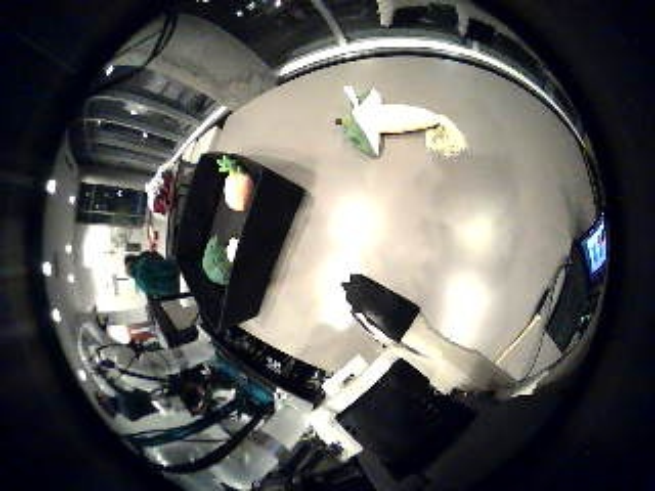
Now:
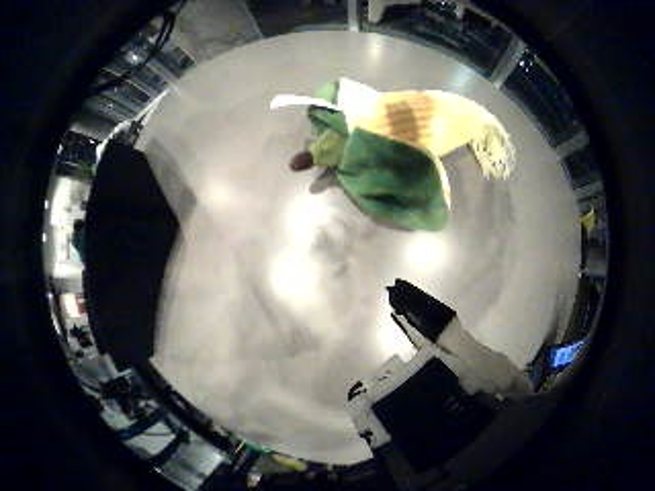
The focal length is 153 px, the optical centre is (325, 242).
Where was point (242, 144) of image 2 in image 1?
[337, 142]
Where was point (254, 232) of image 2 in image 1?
[360, 177]
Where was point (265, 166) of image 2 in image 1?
[356, 150]
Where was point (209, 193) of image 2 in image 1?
[326, 168]
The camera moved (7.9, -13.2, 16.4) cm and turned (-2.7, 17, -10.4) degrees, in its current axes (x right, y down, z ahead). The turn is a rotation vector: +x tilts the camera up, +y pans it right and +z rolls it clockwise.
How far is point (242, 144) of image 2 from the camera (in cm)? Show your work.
Match in image 1: (337, 142)
Lens distortion: too large to triangulate
Depth ≈ 15.3 cm
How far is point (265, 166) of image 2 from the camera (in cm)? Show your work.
Match in image 1: (356, 150)
Lens distortion: too large to triangulate
Depth ≈ 14.7 cm
